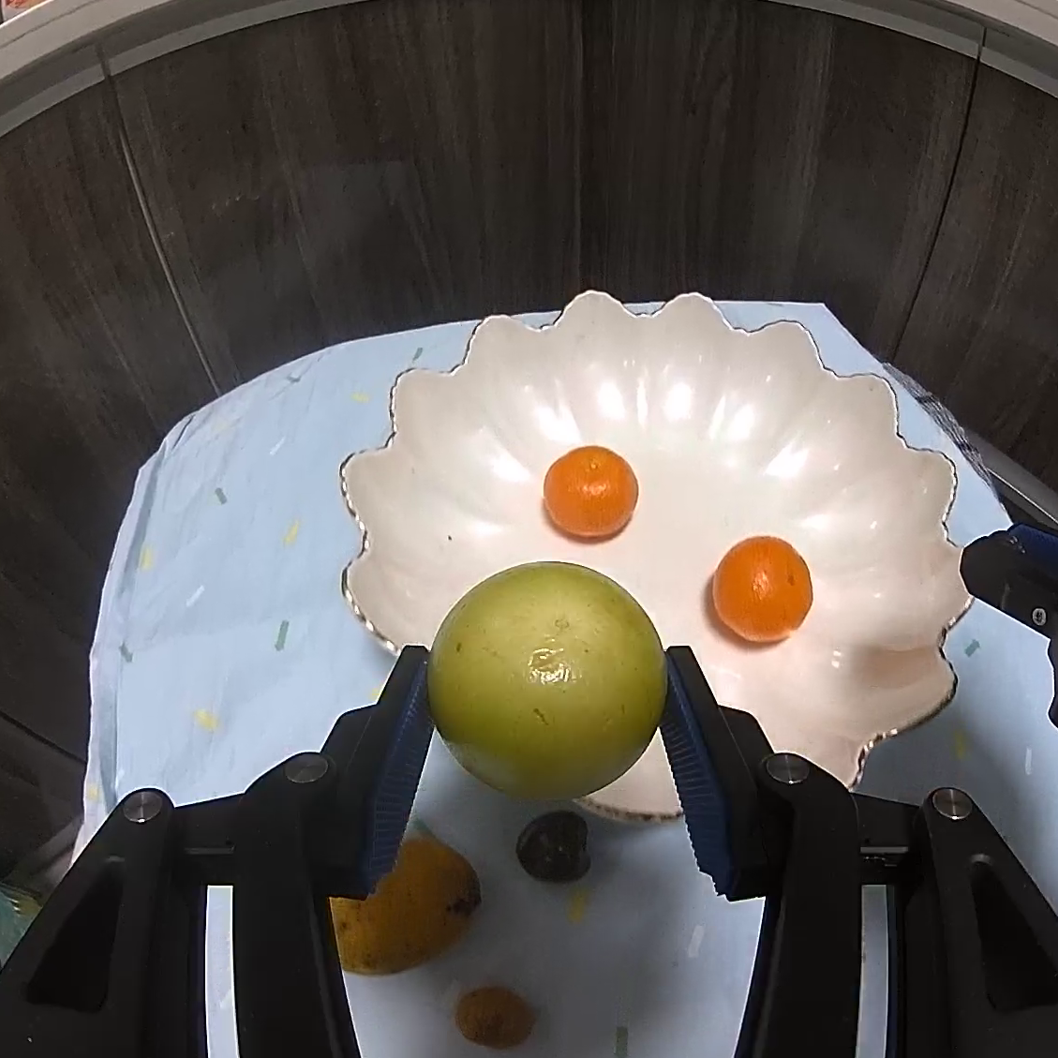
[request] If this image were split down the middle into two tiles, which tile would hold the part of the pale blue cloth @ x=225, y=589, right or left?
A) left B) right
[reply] A
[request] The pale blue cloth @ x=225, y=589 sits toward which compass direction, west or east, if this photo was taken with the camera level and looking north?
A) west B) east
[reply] A
